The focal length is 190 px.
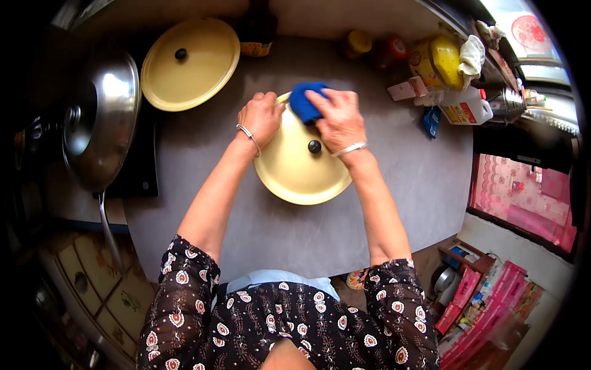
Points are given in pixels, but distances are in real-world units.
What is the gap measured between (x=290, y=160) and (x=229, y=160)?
12.1 centimetres

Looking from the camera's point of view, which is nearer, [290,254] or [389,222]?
[389,222]

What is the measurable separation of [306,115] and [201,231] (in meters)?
0.255

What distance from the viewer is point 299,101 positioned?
32.3 centimetres

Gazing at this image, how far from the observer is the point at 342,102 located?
0.292m

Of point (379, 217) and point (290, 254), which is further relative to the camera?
point (290, 254)

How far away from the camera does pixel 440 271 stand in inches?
76.53

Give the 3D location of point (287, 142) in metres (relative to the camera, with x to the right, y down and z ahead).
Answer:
(-0.014, -0.079, 0.355)

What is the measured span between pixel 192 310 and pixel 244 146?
246 millimetres

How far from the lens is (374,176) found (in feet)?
0.960

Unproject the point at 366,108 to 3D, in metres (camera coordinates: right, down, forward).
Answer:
(0.219, -0.232, 0.525)

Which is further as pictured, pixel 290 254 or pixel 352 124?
pixel 290 254

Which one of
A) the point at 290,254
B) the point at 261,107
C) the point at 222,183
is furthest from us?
the point at 290,254

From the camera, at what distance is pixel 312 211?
53.4 cm

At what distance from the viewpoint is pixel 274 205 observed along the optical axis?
0.505 metres

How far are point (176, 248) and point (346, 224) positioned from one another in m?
0.478

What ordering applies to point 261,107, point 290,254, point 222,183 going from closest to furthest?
point 222,183 < point 261,107 < point 290,254

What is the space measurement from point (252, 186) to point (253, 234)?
5.35 inches

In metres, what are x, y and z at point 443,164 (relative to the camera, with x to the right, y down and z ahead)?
(0.617, -0.082, 0.609)

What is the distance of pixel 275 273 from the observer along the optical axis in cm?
44.7

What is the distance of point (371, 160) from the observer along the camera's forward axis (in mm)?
294

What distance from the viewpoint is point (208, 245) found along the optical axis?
25.8 centimetres

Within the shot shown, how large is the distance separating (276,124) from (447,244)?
2811 mm
